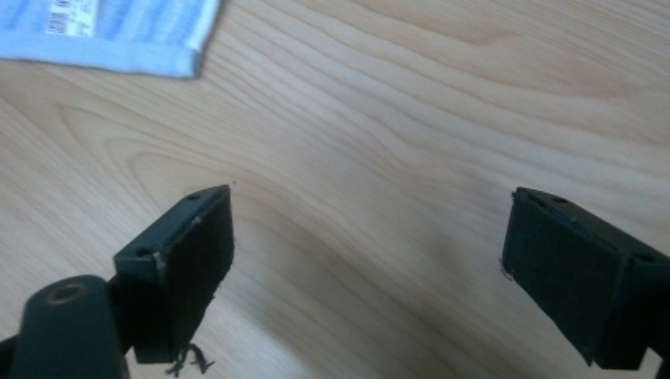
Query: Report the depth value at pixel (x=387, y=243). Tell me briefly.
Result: Pixel (x=387, y=243) is at a depth of 12.5 cm.
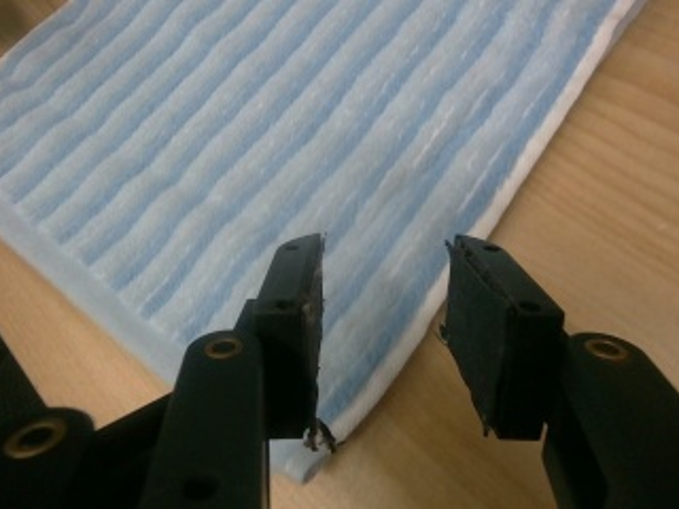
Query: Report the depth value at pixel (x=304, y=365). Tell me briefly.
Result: Pixel (x=304, y=365) is at a depth of 7.7 cm.
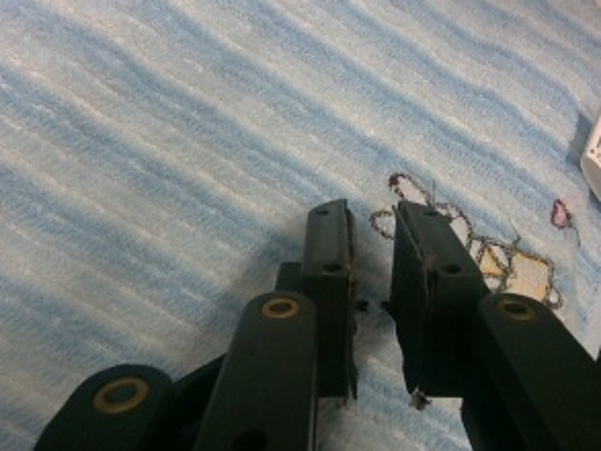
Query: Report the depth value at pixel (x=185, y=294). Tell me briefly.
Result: Pixel (x=185, y=294) is at a depth of 11.0 cm.
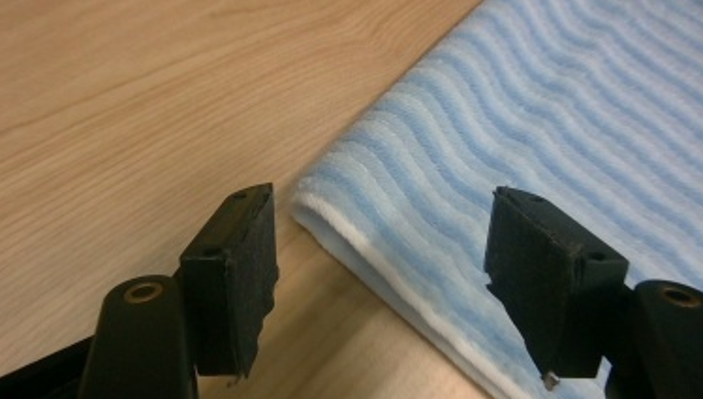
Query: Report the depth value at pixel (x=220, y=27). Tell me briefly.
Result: Pixel (x=220, y=27) is at a depth of 17.5 cm.
